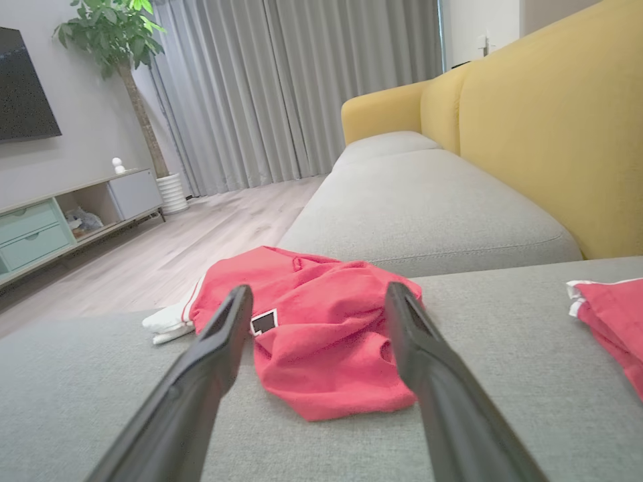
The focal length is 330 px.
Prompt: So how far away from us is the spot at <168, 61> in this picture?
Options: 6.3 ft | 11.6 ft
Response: 11.6 ft

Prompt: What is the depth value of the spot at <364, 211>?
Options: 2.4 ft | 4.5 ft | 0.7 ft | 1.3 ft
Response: 2.4 ft

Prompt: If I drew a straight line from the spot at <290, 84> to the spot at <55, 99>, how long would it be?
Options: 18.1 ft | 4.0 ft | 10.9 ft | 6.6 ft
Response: 6.6 ft

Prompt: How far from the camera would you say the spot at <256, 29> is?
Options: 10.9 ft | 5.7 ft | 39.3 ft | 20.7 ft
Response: 10.9 ft

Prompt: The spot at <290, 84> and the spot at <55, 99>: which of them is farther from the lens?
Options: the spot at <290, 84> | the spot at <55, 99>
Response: the spot at <290, 84>

